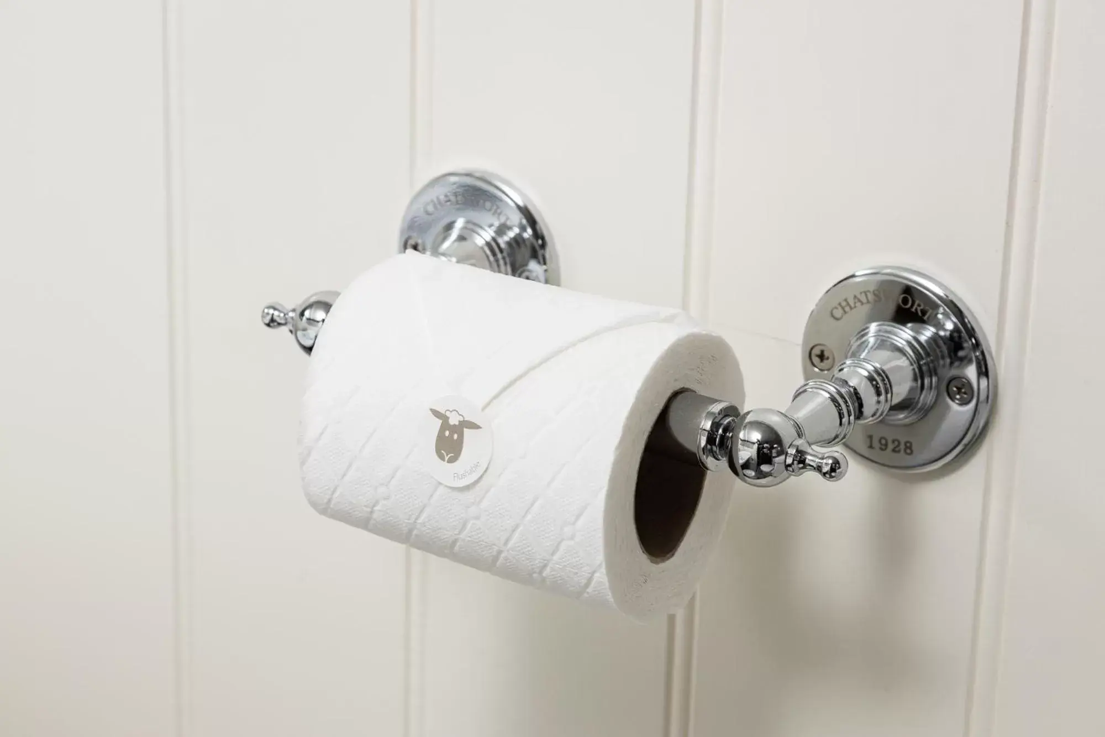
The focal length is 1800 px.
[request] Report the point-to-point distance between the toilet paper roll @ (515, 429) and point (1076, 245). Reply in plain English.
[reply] roughly 14 cm
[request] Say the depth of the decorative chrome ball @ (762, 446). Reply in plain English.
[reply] Approximately 41 cm.
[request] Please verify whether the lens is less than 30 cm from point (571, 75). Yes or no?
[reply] No
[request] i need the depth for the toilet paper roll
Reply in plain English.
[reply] 43 cm.
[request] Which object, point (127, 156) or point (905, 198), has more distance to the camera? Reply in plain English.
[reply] Point (127, 156) is farther.
